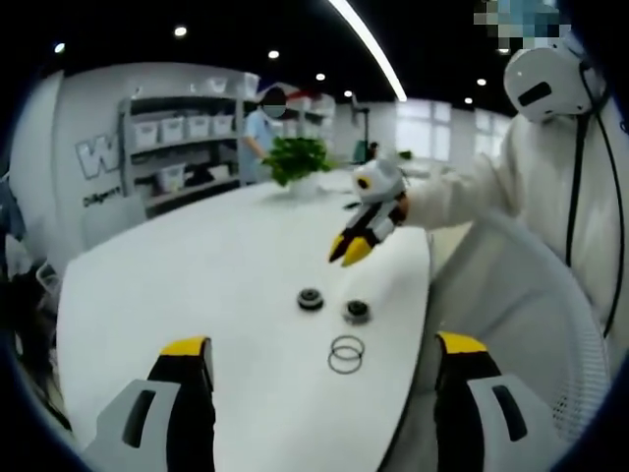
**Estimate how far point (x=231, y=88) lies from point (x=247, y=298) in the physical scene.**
Approx. 9.6 feet.

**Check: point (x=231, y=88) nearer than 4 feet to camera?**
No.

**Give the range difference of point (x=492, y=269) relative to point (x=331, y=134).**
Approx. -14.2 feet.

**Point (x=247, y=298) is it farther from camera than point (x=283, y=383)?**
Yes.

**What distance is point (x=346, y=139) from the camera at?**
Approx. 15.7 feet.

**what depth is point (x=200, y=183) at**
Approx. 6.9 feet.

